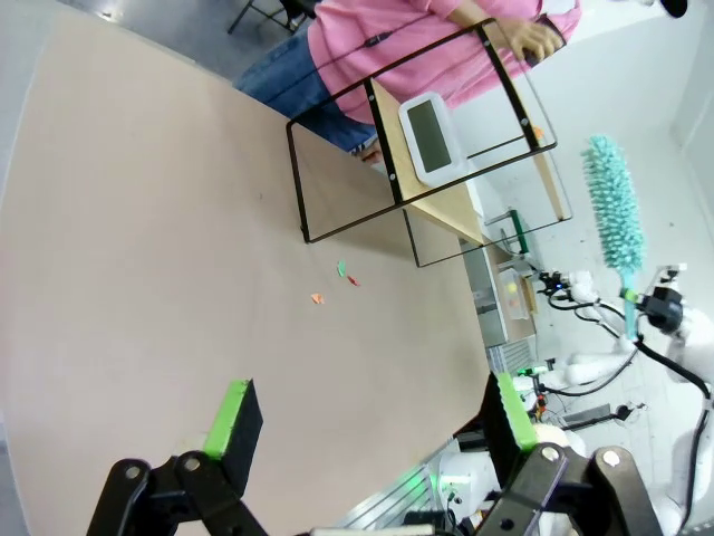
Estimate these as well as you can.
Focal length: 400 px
Work out how far pixel (392, 313) is from the camera's viewpoint. [centimeters] Tell me briefly. Measured from the camera, pixel (392, 313) is 72.1 cm away.
The table @ (169, 280) and pixel (685, 191): which one is nearer to the camera? Tell me briefly. Between the table @ (169, 280) and pixel (685, 191), the lens is nearest to the table @ (169, 280).
Is it more than 30 cm from the camera to pixel (165, 160)? yes
What distance is pixel (117, 191) from the camera at? [centimeters] Tell me briefly. The camera is separated from pixel (117, 191) by 31.1 cm.
please estimate depth for pixel (230, 169)
[centimeters] Tell me briefly. From the viewpoint of this photo, pixel (230, 169) is 45.6 cm away.
Quick one: depth of pixel (136, 480)? [centimeters] Tell me briefly. The camera is separated from pixel (136, 480) by 8.2 cm.
Depth estimate for pixel (433, 385), please. [centimeters] Tell me briefly. In camera coordinates, pixel (433, 385) has a depth of 79.4 cm.
